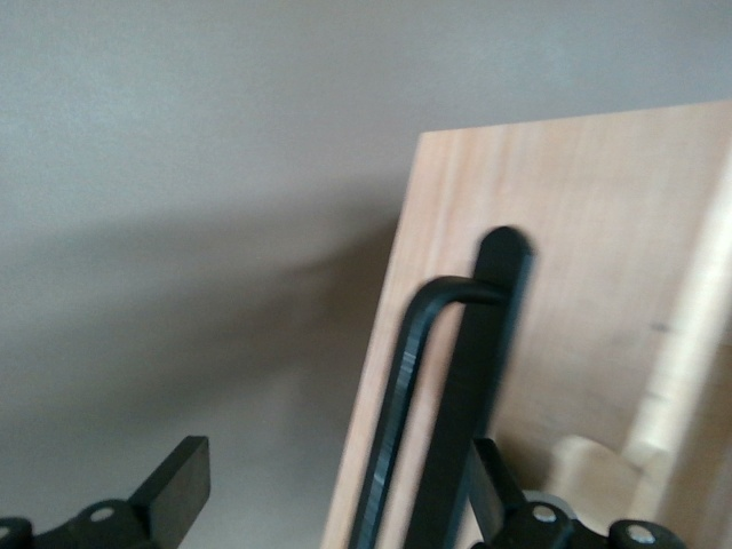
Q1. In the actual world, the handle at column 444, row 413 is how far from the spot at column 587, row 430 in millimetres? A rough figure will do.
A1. About 55 mm.

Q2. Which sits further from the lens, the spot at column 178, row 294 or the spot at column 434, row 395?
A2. The spot at column 178, row 294.

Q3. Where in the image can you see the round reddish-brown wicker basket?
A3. Not in this picture.

